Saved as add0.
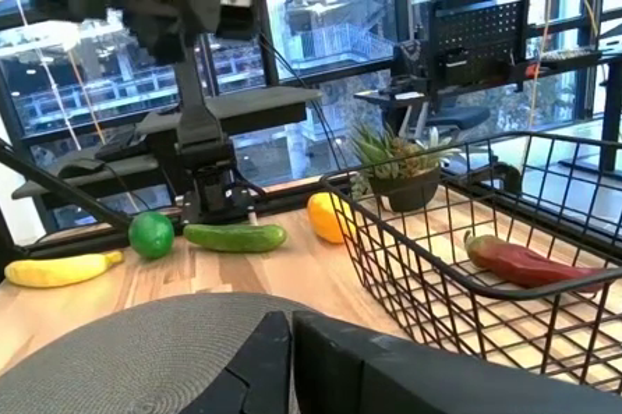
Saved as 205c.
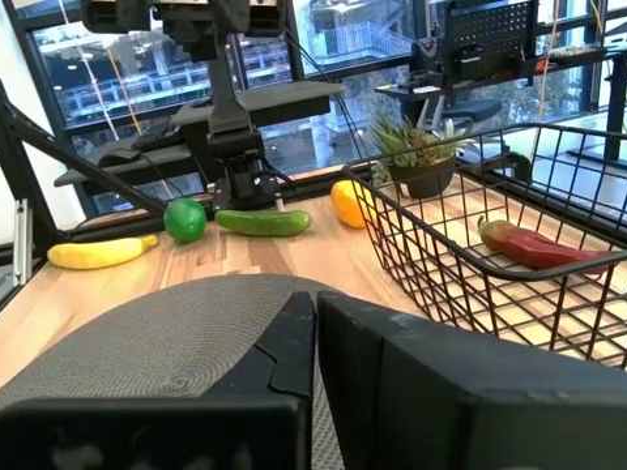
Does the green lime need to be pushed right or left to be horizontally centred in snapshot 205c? right
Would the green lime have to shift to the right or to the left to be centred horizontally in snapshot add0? right
